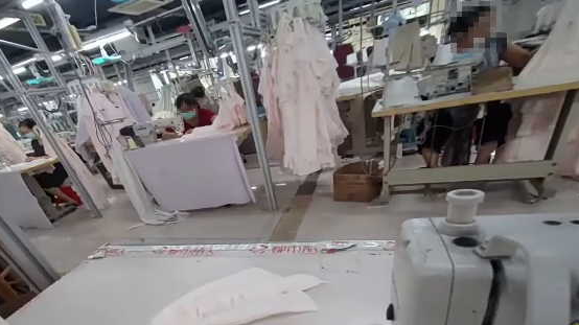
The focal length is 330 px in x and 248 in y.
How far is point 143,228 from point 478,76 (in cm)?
256.0

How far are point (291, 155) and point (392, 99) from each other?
0.670m

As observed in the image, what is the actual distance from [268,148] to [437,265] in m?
3.037

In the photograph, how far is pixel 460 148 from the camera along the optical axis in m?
2.912

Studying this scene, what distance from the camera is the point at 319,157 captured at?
2407mm

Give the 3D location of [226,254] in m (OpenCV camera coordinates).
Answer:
(-0.108, 0.217, 0.565)

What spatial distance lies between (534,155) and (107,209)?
142.39 inches

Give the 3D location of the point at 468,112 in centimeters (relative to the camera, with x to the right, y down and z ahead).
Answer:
(114.4, -37.4, 277.5)

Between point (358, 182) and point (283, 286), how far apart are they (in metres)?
2.075

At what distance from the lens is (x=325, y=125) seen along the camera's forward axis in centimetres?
243.5

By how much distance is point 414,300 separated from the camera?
0.190 metres

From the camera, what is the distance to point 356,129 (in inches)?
148.54

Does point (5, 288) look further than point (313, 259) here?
Yes

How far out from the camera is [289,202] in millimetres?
2810

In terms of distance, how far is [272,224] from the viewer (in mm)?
2293

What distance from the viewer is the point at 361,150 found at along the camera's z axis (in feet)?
13.145

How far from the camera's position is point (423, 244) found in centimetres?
19.8

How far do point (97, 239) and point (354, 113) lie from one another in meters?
2.926

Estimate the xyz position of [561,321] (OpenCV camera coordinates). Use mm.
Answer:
(101, 79, 133)
